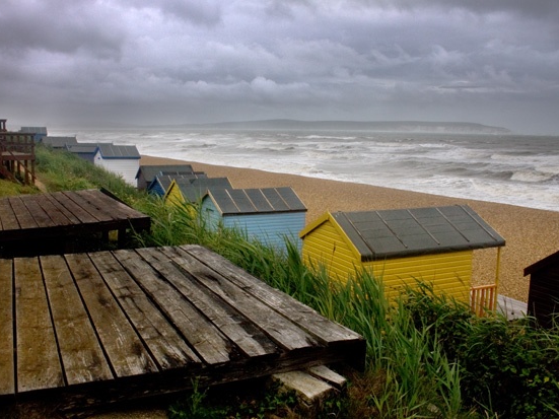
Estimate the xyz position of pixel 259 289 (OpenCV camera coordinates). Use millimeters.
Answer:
(-146, 575, 4146)

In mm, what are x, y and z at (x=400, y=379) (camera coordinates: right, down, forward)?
(761, 1075, 3672)

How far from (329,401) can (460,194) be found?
1521 inches

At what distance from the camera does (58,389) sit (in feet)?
8.33

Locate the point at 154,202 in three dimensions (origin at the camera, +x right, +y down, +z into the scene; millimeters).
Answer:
(-2329, -132, 10722)

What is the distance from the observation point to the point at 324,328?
3.39 meters

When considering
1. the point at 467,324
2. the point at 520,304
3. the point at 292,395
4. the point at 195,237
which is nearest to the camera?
the point at 292,395

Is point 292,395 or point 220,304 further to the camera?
point 220,304

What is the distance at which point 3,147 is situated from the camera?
20716 millimetres

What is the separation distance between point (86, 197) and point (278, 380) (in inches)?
270

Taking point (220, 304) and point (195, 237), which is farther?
point (195, 237)

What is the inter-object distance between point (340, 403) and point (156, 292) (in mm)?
1615

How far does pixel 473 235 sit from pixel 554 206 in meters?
26.5

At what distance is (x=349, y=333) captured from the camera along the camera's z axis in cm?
333

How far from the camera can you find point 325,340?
3.16 m

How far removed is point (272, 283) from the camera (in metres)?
5.48

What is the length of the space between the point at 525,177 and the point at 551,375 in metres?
47.5

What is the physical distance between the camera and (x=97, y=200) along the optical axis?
8.75 meters

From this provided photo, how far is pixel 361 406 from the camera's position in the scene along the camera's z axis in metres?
3.07

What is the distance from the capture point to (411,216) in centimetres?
1121

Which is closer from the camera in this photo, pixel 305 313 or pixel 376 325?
pixel 305 313

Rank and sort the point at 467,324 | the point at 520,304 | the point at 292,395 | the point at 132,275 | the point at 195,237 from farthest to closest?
the point at 520,304, the point at 195,237, the point at 467,324, the point at 132,275, the point at 292,395

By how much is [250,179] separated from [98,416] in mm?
46074
